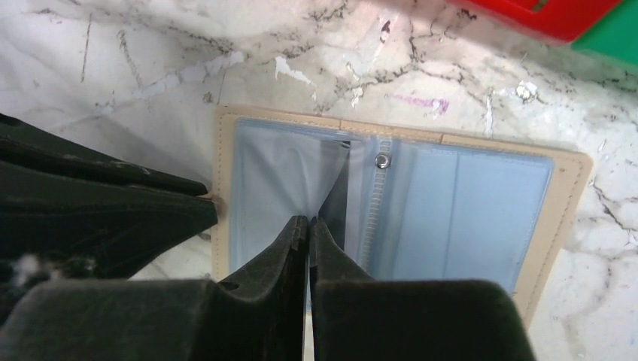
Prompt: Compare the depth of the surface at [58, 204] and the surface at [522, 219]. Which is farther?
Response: surface at [522, 219]

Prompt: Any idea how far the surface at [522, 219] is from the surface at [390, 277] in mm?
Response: 66

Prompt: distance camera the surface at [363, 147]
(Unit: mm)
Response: 146

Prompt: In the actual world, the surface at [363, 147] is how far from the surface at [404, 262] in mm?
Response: 60

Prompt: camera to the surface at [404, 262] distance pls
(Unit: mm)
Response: 157

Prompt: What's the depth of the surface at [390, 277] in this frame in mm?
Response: 161

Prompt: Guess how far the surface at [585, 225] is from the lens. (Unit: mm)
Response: 140

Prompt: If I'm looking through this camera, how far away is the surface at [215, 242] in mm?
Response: 174

